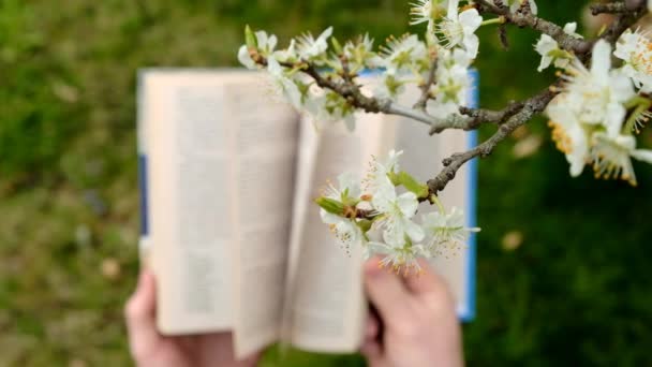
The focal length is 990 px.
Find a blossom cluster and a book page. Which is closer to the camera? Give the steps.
Blossom cluster: pixel (391, 217), depth ≈ 48.1 cm
Book page: pixel (262, 209), depth ≈ 77.7 cm
Comparison: 48.1 < 77.7
Answer: blossom cluster
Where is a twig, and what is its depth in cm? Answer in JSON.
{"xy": [490, 142], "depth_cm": 47.4}
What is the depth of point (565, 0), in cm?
93.3
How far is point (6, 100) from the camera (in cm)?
107.4
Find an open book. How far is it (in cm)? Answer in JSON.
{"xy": [267, 210], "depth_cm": 78.2}
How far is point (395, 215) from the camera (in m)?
0.480
